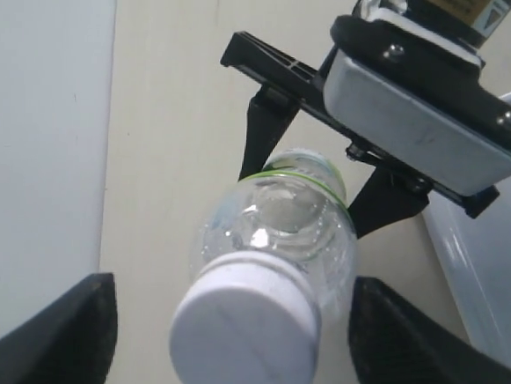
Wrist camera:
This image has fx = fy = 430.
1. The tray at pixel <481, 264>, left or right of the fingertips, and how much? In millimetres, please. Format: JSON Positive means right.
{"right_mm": 153}
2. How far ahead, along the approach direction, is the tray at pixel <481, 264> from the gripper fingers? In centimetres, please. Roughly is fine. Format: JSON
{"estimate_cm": 14}
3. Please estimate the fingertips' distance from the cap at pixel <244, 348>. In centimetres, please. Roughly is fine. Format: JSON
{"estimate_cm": 2}
